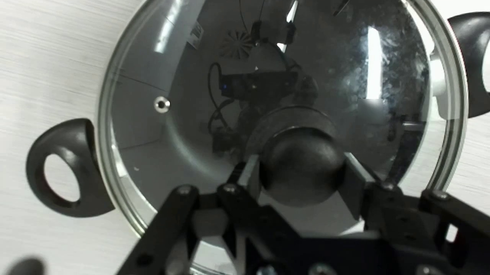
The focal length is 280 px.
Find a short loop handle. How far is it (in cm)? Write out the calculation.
Pixel: (90, 187)
Edges: (53, 126), (77, 217)
Size in pixels = √((77 − 53)² + (217 − 126)²) = 94 px
Actual size ≈ 7.9 cm
Depth = focal length × actual size ÷ size in pixels = 280 × 7.9 ÷ 94 = 23.5 cm
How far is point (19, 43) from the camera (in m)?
0.30
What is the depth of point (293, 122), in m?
0.16
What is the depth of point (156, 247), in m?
0.09
